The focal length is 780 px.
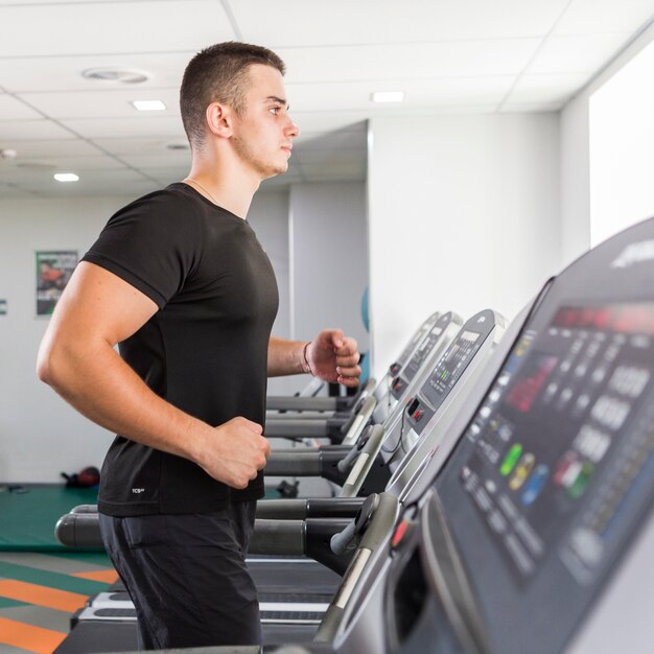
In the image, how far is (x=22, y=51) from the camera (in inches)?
128

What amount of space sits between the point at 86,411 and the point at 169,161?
495cm

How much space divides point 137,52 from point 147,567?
2.57 metres

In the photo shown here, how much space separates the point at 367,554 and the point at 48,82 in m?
3.48

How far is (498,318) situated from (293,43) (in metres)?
2.25

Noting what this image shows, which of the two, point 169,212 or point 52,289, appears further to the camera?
point 52,289

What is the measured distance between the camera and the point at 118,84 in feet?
12.3

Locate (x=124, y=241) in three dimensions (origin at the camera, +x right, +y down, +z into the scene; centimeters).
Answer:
(-31, -13, 121)

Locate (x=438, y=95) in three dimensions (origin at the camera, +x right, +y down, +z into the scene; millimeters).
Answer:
(603, -1254, 4242)

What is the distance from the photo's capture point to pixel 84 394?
114 centimetres

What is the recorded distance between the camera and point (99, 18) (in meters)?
2.89

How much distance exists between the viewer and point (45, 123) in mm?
4516

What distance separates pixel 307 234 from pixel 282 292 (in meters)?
0.79

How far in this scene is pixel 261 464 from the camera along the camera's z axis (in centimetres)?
112

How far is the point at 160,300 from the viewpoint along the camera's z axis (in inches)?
48.0

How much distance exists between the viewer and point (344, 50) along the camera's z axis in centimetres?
340

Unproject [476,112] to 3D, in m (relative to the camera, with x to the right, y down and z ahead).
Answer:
(0.88, -1.27, 4.62)

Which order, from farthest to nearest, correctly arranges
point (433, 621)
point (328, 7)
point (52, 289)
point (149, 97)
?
point (52, 289) > point (149, 97) > point (328, 7) > point (433, 621)

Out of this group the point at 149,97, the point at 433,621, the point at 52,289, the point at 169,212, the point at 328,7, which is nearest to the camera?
the point at 433,621

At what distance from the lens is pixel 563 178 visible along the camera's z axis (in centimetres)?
457

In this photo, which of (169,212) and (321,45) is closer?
(169,212)

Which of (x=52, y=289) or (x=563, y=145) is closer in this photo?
(x=563, y=145)

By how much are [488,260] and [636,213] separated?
1034 millimetres
